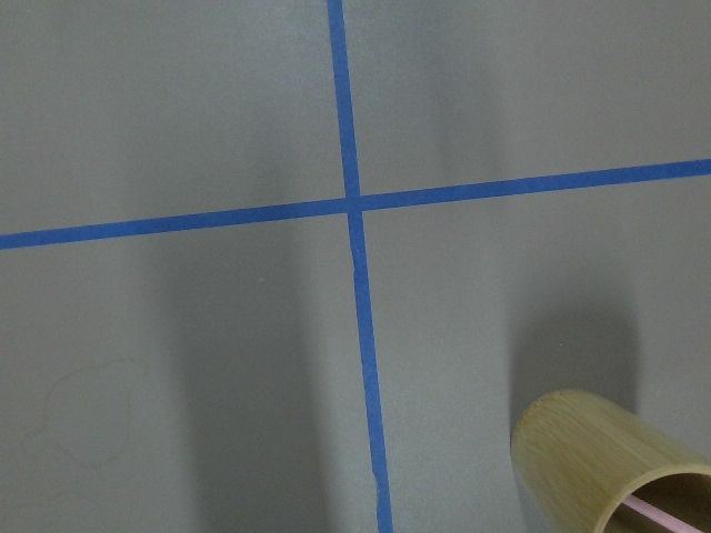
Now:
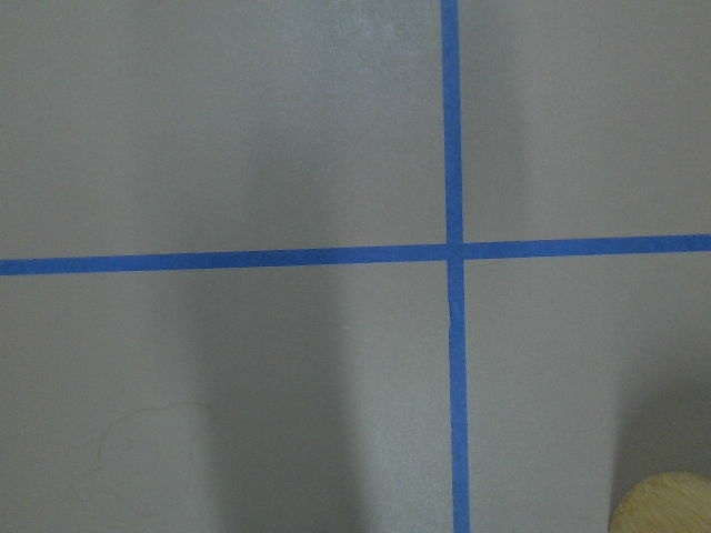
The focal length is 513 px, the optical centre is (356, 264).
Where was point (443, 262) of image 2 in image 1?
[344, 215]
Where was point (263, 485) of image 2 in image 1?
[197, 430]
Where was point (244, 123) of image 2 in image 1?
[159, 102]
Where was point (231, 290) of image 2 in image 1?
[156, 253]
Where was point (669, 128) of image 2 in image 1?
[532, 82]
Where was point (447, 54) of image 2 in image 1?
[333, 30]
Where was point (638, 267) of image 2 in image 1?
[515, 206]
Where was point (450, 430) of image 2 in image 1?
[361, 365]
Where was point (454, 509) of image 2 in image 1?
[370, 437]
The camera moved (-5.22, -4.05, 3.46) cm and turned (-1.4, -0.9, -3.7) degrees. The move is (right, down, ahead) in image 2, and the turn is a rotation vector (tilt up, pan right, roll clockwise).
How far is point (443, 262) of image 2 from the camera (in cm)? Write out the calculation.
In image 1: (344, 215)
Lens distortion: small
With the camera's turn undone = (344, 215) rotated by (1.4, 0.9, 3.7) degrees = (356, 202)
Disparity in x = 356 - 443 = -87 px
Pixels from centre = 356 - 356 = 0 px
Depth = (focal length * move right - pixels from centre * move ahead) / disparity = (513 * (-5.22) - 0 * 3.46) / (-87) = (-2677.86 - 0) / (-87) = -2677.86 / (-87) = 30.8 cm
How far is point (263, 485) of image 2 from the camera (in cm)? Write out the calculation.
In image 1: (197, 430)
Lens distortion: small
With the camera's turn undone = (197, 430) rotated by (1.4, 0.9, 3.7) degrees = (197, 405)
Disparity in y = 405 - 485 = -80 px
Pixels from centre = 405 - 264 = 141 px
Depth = (focal length * move down - pixels from centre * move ahead) / disparity = (513 * (-4.05) - 141 * 3.46) / (-80) = (-2077.65 - 487.86) / (-80) = -2565.51 / (-80) = 32.1 cm
